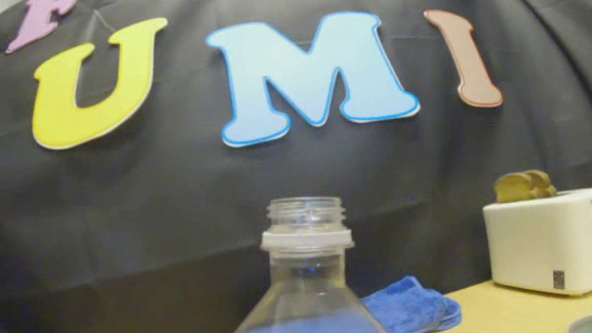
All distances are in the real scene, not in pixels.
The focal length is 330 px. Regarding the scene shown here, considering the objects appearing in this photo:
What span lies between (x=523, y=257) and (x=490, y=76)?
48.7 centimetres

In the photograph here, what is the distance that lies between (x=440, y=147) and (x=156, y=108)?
0.552m

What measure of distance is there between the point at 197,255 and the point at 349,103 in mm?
415

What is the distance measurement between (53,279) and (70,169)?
0.253 metres

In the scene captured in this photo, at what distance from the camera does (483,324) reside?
0.354 m

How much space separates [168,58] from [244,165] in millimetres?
319

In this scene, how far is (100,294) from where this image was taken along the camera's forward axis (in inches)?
19.46

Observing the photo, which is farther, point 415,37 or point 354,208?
point 415,37

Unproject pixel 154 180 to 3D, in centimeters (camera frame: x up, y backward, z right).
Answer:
(-2.0, -55.3, -25.4)

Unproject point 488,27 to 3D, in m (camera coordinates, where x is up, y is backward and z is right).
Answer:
(0.471, -0.714, 0.505)

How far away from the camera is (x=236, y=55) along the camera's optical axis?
625 millimetres

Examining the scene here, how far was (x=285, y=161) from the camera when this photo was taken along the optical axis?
1.878 ft

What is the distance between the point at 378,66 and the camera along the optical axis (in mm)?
636

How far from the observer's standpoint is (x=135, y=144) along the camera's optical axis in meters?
0.569

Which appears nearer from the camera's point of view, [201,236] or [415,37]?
[201,236]

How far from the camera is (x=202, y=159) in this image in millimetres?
566

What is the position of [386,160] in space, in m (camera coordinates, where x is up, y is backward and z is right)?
(0.017, -0.584, 0.163)

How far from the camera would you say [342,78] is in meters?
0.622

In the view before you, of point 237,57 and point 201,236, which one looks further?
point 237,57

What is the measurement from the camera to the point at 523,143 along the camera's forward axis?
0.622 meters

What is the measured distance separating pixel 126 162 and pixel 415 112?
55.8 cm
